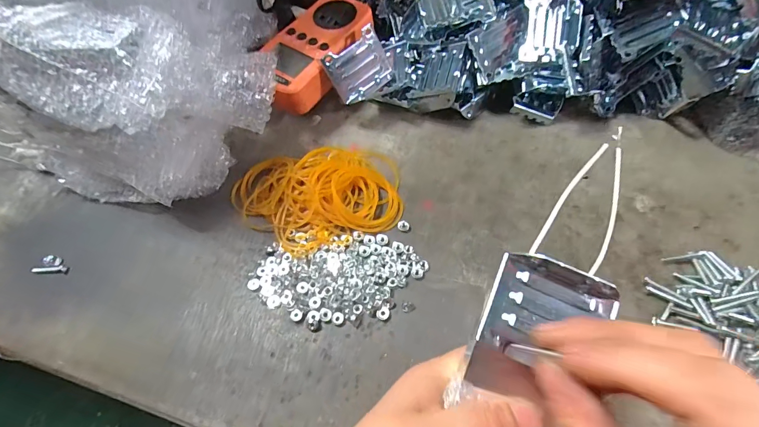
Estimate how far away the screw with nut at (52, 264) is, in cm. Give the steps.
Endpoints: (30, 269), (69, 269)
Physical size ≈ 3.2 cm
Apparent size = 69 − 30 = 39 px
Focal length ≈ 370 px
Depth = focal length × physical size ÷ apparent size = 370 × 3.2 ÷ 39 = 30.4 cm
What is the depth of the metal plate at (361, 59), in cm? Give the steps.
Endpoints: (369, 24), (345, 104)
Physical size ≈ 7.6 cm
Apparent size = √((369 − 345)² + (104 − 24)²) = 84 px
Depth = focal length × physical size ÷ apparent size = 370 × 7.6 ÷ 84 = 33.5 cm
